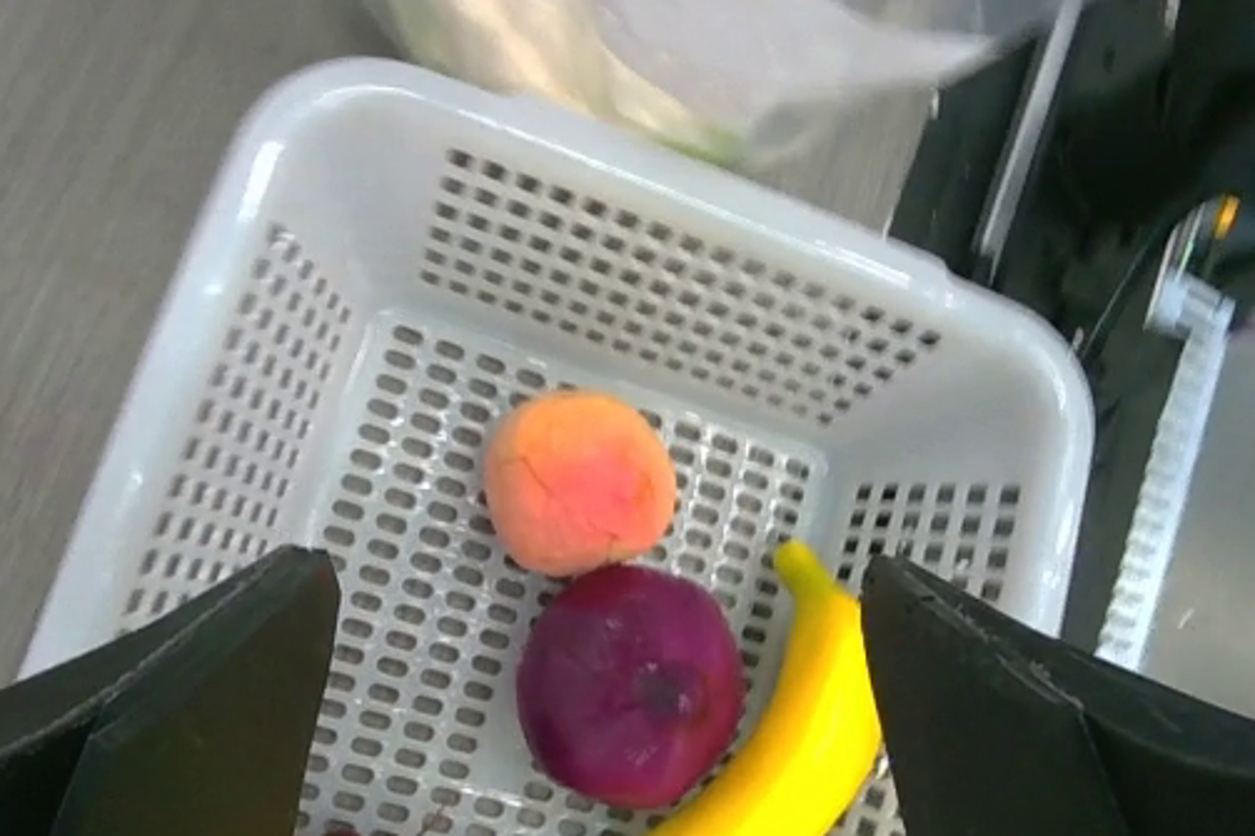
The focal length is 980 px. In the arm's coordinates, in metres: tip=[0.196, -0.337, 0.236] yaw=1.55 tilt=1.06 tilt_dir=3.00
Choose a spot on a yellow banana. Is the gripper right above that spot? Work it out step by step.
Yellow banana: at (802, 767)
Where the gripper would land: (478, 605)
Error right in the picture ≈ 0.094 m
Error up in the picture ≈ -0.051 m
Picture right, in the arm's axes = (cos(yaw), sin(yaw)) = (cos(1.55), sin(1.55)) = (0.021, 1.000)
Picture up, in the arm's axes = (-sin(yaw), cos(yaw)) = (-1.000, 0.021)
Move = error right × picture right + error up × picture up = 0.094 × (0.021, 1.000) + (-0.051) × (-1.000, 0.021) = (0.053, 0.093) m
Goal = tip + move = (0.196, -0.337) + (0.053, 0.093) = (0.249, -0.244) m
Length of the move = √(0.053² + 0.093²) = 0.107 m
Lined up (within 0.02 m)? 0.107 ≥ 0.02, so no
